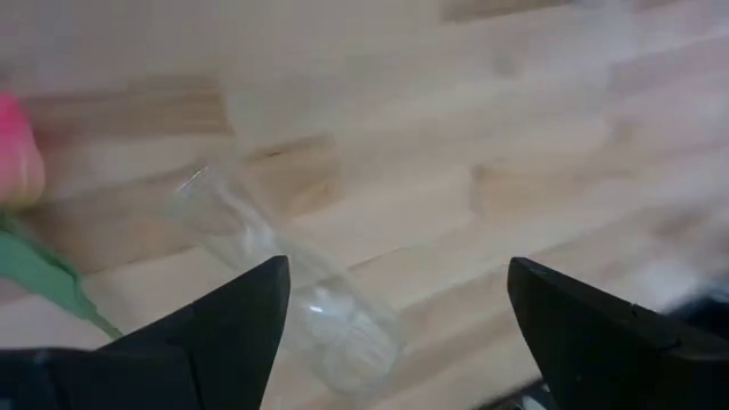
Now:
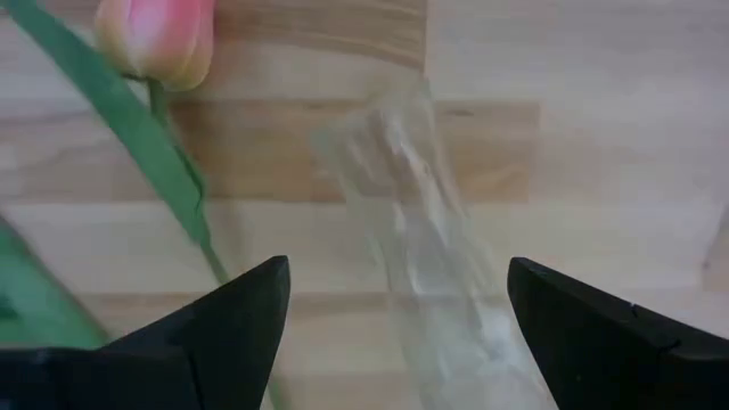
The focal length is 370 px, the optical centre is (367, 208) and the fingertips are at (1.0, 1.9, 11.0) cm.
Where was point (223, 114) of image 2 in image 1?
[70, 208]
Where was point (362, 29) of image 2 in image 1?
[172, 115]
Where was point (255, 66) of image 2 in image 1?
[86, 164]
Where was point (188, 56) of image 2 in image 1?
[23, 180]
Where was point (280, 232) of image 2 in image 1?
[155, 285]
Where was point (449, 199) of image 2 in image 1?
[273, 222]
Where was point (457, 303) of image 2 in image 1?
[306, 291]
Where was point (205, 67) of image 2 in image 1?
[42, 181]
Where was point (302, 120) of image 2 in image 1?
[143, 194]
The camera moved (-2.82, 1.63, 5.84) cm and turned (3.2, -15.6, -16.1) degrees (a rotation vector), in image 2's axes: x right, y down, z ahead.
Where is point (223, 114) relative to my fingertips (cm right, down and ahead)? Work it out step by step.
Same point in image 1: (70, 208)
Lens distortion: small
Corrected for the turn = (70, 208) rotated by (-3.2, 15.6, 16.1) degrees = (215, 170)
Shift in y = 170 - 114 = 56 px
Pixels from centre = 170 - 208 = -38 px
Depth = (focal length * move down - pixels from centre * move ahead) / shift = (370 * 1.63 - (-38) * 5.84) / 56 = (603.1 - (-221.92)) / 56 = 825.02 / 56 = 14.7 cm
Right of the camera = (x - centre x) * depth / focal length = (223 - 367) * 14.7 / 370 = -5.7 cm
Down from the camera = (y - centre y) * depth / focal length = (114 - 208) * 14.7 / 370 = -3.7 cm
From the fingertips = (right, down, depth) - fingertips = (-5.7, -3.7, 14.7) - (1.0, 1.9, 11.0) = (-6.7, -5.6, 3.7) cm
Would the fingertips close on that exact spot? no
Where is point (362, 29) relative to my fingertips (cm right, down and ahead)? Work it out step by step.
Same point in image 1: (172, 115)
Lens distortion: small
Corrected for the turn = (172, 115) rotated by (-3.2, 15.6, 16.1) degrees = (314, 112)
Shift in y = 112 - 29 = 83 px
Pixels from centre = 112 - 208 = -96 px
Depth = (focal length * move down - pixels from centre * move ahead) / shift = (370 * 1.63 - (-96) * 5.84) / 83 = (603.1 - (-560.64)) / 83 = 1163.74 / 83 = 14.0 cm
Right of the camera = (x - centre x) * depth / focal length = (362 - 367) * 14.0 / 370 = -0.2 cm
Down from the camera = (y - centre y) * depth / focal length = (29 - 208) * 14.0 / 370 = -6.8 cm
From the fingertips = (right, down, depth) - fingertips = (-0.2, -6.8, 14.0) - (1.0, 1.9, 11.0) = (-1.2, -8.7, 3.0) cm
Would the fingertips close on that exact spot? no
